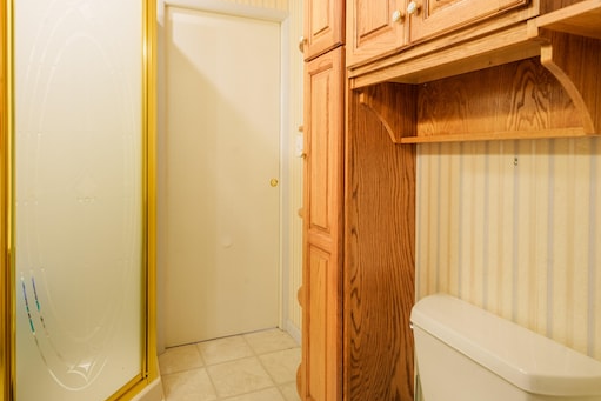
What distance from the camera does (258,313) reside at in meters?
2.48

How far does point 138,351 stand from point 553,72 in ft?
6.07

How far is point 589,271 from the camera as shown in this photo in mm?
956

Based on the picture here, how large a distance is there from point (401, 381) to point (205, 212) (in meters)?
1.43

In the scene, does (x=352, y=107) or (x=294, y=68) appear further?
(x=294, y=68)

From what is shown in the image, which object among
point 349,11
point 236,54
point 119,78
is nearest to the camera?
point 349,11

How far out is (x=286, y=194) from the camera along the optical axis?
2.44m

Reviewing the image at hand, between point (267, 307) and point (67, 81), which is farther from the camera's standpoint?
point (267, 307)

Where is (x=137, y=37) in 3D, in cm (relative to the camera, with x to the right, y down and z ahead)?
(-75, -75, 160)

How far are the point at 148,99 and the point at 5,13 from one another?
0.69 metres

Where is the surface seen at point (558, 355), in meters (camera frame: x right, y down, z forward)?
(0.62, 0.37, 0.94)

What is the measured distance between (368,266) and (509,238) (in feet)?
1.47

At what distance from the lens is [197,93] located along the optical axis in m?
2.20

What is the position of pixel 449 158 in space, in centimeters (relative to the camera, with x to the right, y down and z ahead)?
(51, -15, 131)

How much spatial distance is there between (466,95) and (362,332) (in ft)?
2.92

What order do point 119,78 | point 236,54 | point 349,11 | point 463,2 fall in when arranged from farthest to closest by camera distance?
point 236,54 > point 119,78 > point 349,11 > point 463,2

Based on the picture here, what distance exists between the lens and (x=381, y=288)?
1392 millimetres

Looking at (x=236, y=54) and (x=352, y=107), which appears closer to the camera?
(x=352, y=107)

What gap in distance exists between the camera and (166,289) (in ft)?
7.21

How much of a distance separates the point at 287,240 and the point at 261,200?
0.32 m

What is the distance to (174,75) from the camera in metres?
2.13

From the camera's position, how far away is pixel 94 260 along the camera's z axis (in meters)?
1.41

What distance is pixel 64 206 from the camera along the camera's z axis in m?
1.26
